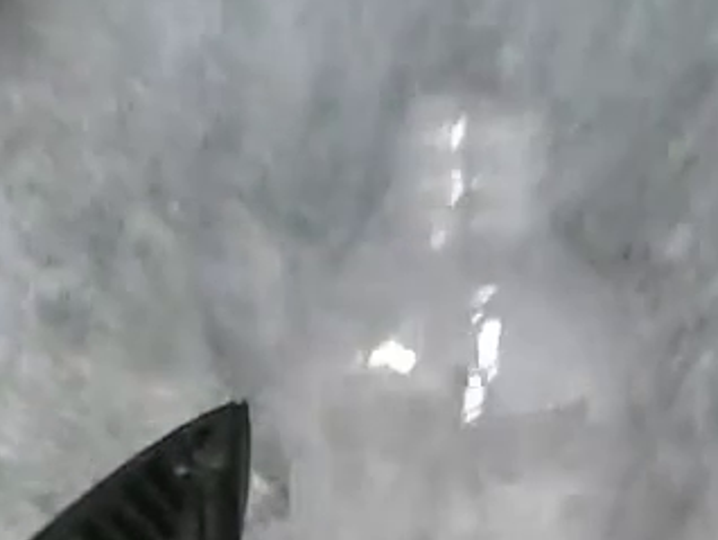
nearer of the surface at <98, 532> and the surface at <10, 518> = the surface at <98, 532>
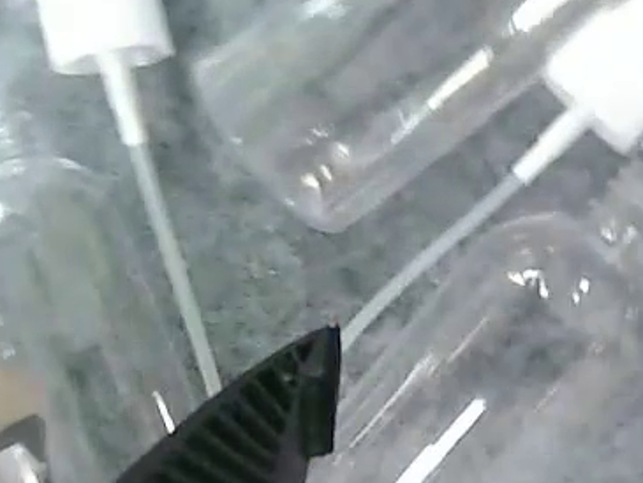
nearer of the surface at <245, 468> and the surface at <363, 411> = the surface at <245, 468>
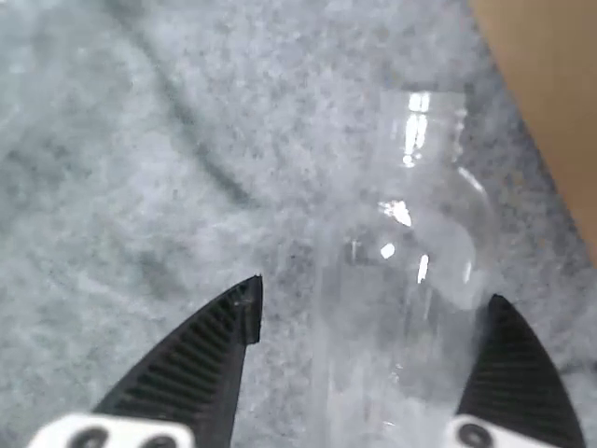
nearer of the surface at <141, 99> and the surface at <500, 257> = the surface at <141, 99>
